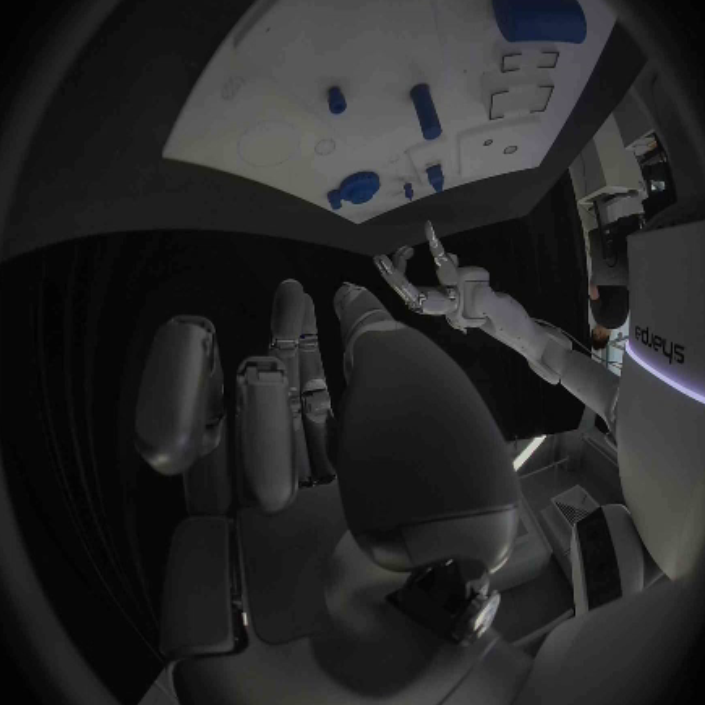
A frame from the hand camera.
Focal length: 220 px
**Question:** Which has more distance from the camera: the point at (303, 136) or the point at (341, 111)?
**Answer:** the point at (303, 136)

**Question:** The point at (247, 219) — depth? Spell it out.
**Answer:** twelve inches

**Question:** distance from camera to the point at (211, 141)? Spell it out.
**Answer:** five inches

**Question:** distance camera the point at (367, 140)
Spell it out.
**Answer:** eight inches

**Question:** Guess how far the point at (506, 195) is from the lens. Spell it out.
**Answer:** sixteen inches

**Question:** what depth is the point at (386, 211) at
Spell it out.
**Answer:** seventeen inches

